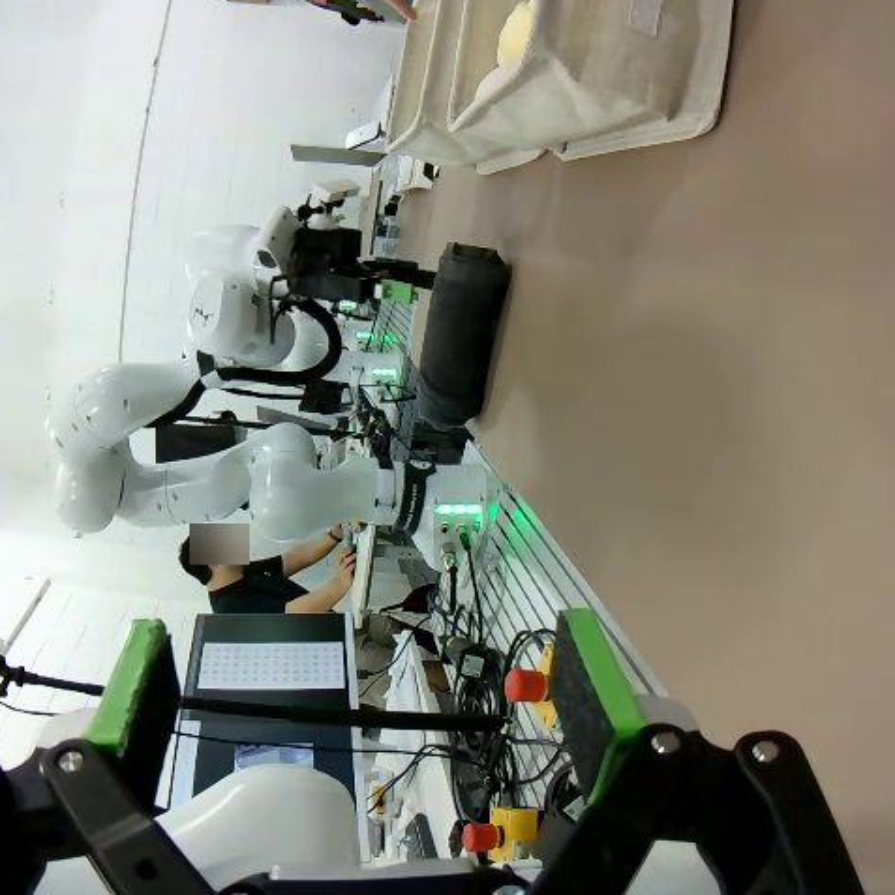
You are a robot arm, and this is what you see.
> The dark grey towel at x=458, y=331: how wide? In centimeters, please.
8.0 cm
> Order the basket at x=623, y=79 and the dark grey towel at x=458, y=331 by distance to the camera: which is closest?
The basket
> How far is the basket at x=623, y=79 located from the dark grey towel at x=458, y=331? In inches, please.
15.8 in
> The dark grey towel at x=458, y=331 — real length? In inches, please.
8.5 in
